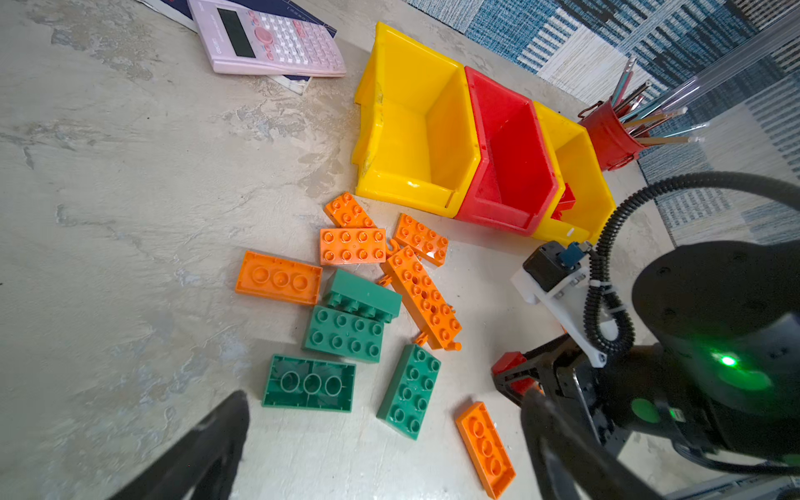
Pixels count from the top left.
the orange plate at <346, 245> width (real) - 0.031 m
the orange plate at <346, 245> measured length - 0.063 m
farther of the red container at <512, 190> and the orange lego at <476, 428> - the red container
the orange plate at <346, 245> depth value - 0.262 m
